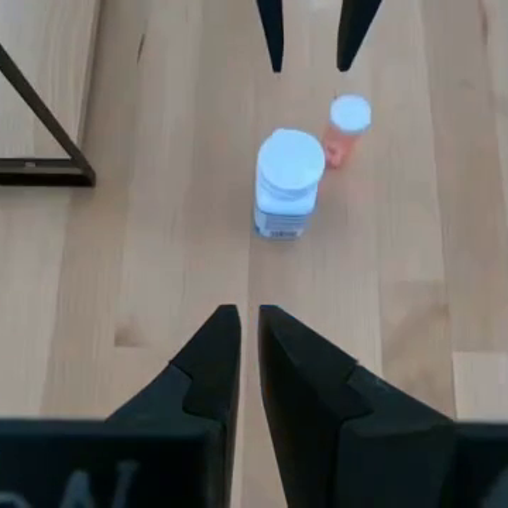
Input: In a vertically flipped version of this photo, is the orange bottle at (x=349, y=130) on the right or left?
Output: right
Input: If the orange bottle at (x=349, y=130) were shoved to the left across the picture, would it head toward the middle or the edge?
Output: the middle
